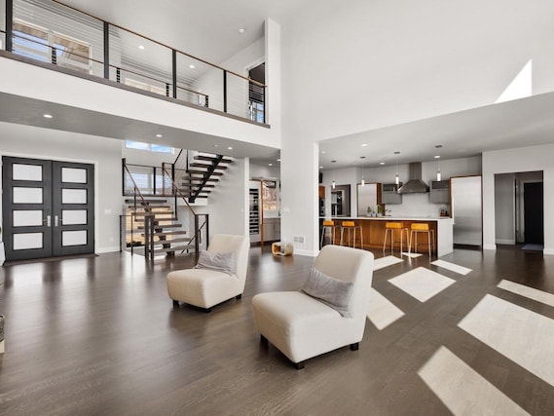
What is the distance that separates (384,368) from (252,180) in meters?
8.49

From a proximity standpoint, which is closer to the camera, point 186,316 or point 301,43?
point 186,316

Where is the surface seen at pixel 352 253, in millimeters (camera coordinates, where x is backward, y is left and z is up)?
(-2730, -694, -420)

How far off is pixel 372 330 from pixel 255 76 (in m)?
9.91

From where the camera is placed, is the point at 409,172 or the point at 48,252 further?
the point at 409,172

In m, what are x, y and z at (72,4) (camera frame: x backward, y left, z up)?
(-7.35, 5.20, 5.17)

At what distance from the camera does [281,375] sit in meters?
2.21

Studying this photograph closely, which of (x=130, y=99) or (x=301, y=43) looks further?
(x=301, y=43)

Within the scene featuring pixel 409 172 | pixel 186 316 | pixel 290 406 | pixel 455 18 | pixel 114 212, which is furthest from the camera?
pixel 409 172

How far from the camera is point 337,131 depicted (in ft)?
22.9

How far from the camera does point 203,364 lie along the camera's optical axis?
2347mm

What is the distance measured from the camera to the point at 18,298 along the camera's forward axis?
4.04 meters

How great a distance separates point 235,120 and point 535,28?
5.52 meters

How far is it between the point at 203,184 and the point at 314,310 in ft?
27.2

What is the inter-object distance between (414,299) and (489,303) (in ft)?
2.90

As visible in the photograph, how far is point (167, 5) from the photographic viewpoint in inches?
294

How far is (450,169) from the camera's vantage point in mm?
10334

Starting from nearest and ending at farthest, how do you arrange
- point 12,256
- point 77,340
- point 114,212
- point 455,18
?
1. point 77,340
2. point 455,18
3. point 12,256
4. point 114,212

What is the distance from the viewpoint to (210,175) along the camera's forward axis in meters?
9.91

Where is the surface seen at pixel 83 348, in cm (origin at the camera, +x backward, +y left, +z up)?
(-261, 175, -126)

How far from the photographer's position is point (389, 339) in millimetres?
2847

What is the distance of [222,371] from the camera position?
7.36 feet

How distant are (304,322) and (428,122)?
17.0ft
